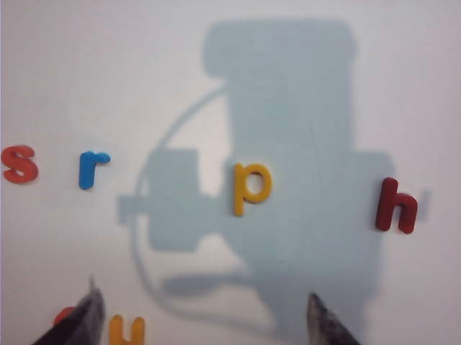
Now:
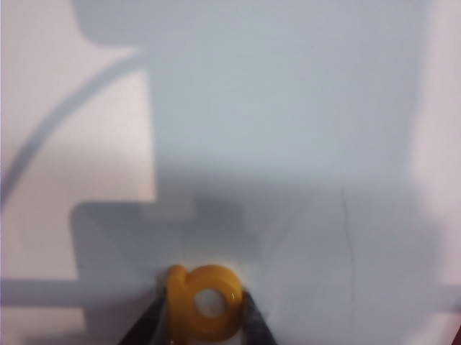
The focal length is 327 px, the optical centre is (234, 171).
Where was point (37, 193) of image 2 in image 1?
[167, 130]
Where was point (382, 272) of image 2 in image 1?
[333, 164]
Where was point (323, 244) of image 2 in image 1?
[302, 150]
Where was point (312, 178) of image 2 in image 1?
[294, 116]
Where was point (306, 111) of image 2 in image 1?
[289, 85]
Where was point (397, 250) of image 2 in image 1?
[339, 152]
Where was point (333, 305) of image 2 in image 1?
[311, 185]
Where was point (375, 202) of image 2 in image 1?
[325, 126]
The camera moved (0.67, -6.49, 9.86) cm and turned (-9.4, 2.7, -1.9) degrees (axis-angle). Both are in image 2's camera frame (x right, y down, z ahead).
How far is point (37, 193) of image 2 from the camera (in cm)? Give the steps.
Match in image 1: (167, 130)
Lens distortion: small
Without the rotation = (167, 130) rotated by (9.4, -2.7, 1.9) degrees = (150, 70)
Disparity in y = 70 - 193 = -123 px
Pixels from centre = 70 - 171 = -101 px
Depth = (focal length * move down - pixels from centre * move ahead) / disparity = (327 * (-6.49) - (-101) * 9.86) / (-123) = (-2122.23 - (-995.86)) / (-123) = -1126.37 / (-123) = 9.2 cm
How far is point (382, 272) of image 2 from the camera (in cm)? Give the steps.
Match in image 1: (333, 164)
Lens distortion: small
Without the rotation = (333, 164) rotated by (9.4, -2.7, 1.9) degrees = (319, 113)
Disparity in y = 113 - 272 = -159 px
Pixels from centre = 113 - 171 = -58 px
Depth = (focal length * move down - pixels from centre * move ahead) / disparity = (327 * (-6.49) - (-58) * 9.86) / (-159) = (-2122.23 - (-571.88)) / (-159) = -1550.35 / (-159) = 9.8 cm
